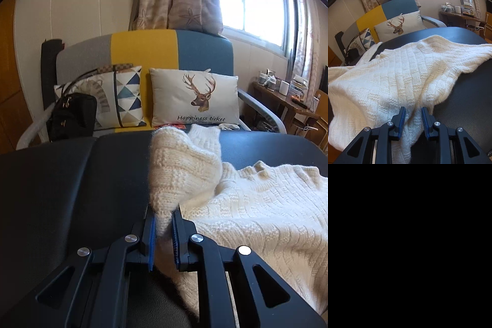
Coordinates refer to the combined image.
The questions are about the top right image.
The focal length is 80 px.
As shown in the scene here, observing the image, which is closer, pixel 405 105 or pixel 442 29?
pixel 405 105

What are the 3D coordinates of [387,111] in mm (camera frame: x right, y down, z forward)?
(-38, 48, 118)

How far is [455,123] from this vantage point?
0.344 feet

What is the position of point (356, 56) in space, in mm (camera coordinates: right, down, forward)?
(-616, -301, 714)

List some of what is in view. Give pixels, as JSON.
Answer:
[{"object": "table", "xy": [484, 94]}]

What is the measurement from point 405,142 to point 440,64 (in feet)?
0.533

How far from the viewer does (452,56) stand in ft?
0.578

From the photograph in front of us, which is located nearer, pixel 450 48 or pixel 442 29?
pixel 450 48

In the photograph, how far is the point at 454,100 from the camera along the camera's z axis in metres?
0.131

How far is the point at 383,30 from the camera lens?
0.649 meters

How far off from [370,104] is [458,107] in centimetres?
16.0

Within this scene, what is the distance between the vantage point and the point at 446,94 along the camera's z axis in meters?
0.123

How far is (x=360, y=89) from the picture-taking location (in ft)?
0.477

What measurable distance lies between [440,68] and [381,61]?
17.7 cm

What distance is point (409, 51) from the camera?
215 millimetres

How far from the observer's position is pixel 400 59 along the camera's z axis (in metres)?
0.200

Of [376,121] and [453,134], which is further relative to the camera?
[376,121]
